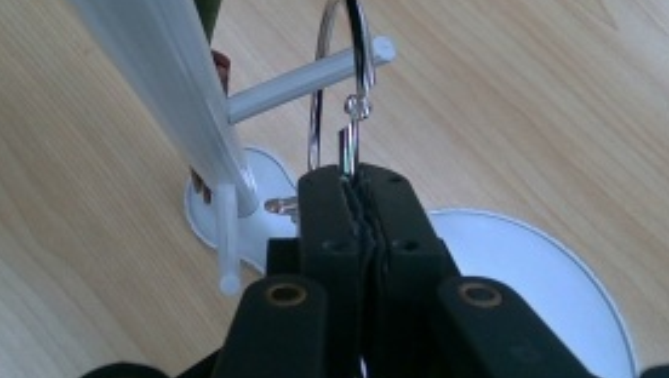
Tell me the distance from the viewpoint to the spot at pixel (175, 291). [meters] 0.275m
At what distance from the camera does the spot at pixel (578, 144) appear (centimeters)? 30.3cm
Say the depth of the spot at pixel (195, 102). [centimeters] 12.3cm
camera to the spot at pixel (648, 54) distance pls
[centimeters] 31.7cm
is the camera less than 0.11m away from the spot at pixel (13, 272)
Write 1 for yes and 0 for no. 0
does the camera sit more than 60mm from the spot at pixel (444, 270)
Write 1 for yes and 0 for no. 1
